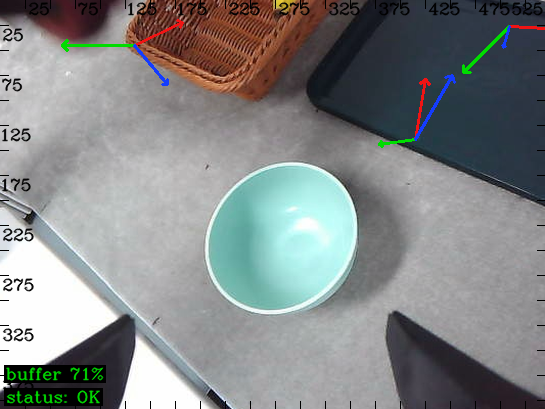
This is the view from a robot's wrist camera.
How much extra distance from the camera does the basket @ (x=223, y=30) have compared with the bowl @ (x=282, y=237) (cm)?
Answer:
Estimated 13 cm.
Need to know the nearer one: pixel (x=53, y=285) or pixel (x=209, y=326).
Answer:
Looks like pixel (x=209, y=326).
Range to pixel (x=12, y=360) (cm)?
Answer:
Looks like 45 cm.
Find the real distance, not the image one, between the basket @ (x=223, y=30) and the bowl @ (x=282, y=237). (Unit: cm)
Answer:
~27 cm
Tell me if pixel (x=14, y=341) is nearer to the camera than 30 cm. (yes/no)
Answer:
No
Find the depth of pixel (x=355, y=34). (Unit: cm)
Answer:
About 46 cm.
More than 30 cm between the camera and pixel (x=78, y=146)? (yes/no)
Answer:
Yes
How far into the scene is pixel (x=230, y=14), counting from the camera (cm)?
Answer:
53 cm.
